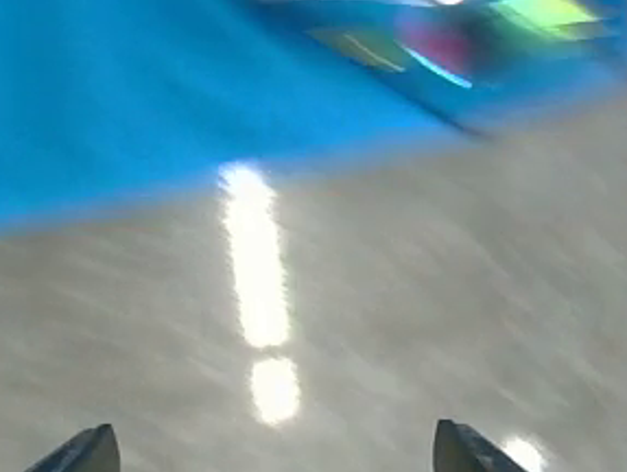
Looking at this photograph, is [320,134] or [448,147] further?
[448,147]

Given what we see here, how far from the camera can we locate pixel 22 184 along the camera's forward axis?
0.252 metres

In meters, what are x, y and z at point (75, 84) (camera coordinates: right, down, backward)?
(-0.069, -0.043, -0.251)

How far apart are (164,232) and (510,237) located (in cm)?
13.9

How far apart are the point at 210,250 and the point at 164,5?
0.278ft

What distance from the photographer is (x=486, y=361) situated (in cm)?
35.8

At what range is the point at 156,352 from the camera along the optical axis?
303 millimetres

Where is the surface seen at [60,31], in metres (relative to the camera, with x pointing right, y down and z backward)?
(-0.071, -0.057, -0.245)

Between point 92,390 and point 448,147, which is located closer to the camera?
point 92,390

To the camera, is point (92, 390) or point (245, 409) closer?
point (92, 390)

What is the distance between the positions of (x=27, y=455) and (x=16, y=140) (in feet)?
0.381

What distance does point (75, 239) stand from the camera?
11.09 inches

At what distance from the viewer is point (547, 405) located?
378 mm

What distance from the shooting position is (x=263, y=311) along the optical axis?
0.314 m

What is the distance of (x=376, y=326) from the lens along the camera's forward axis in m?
0.334

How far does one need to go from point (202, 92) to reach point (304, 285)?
0.281 feet

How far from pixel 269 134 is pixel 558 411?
19.5 cm

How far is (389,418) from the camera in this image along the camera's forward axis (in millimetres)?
349

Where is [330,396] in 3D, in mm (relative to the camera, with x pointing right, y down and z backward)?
(7, 64, -335)

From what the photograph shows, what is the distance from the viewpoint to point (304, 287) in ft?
1.043

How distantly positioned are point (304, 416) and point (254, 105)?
0.127m
